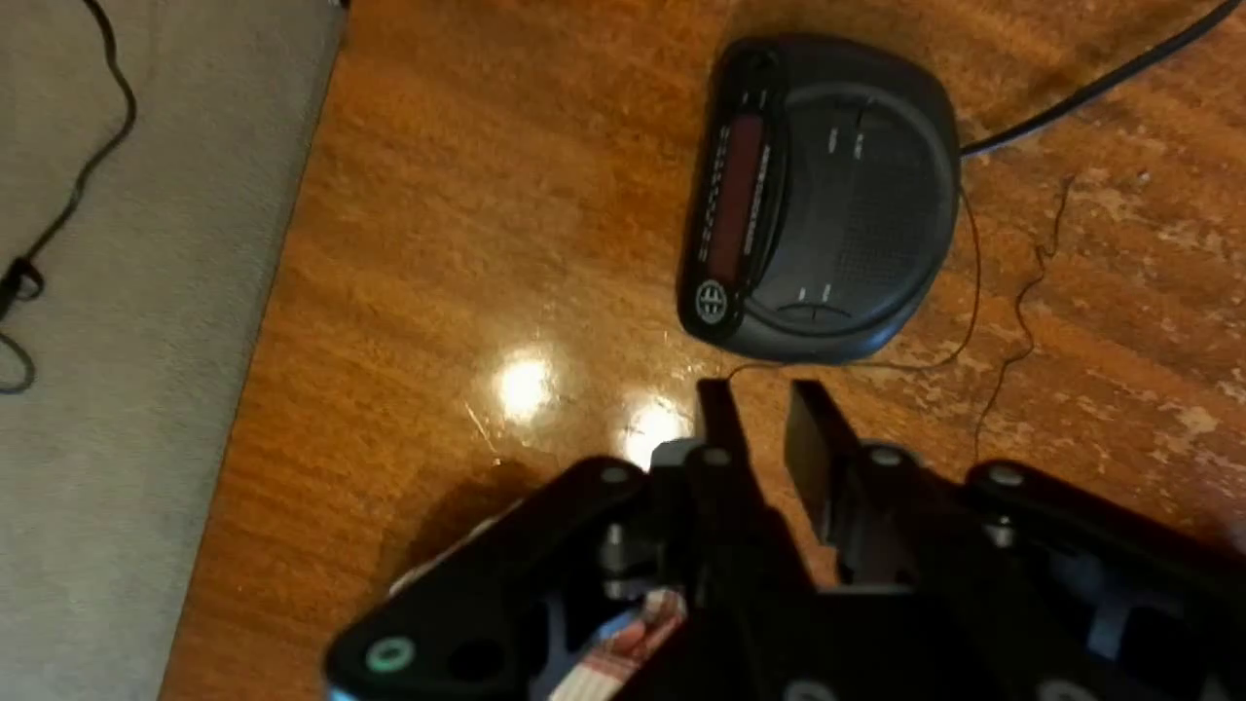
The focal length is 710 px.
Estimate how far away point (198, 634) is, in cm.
41.0
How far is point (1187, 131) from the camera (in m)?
0.329
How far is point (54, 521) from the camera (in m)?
1.231
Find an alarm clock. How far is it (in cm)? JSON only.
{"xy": [867, 203], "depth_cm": 29.0}
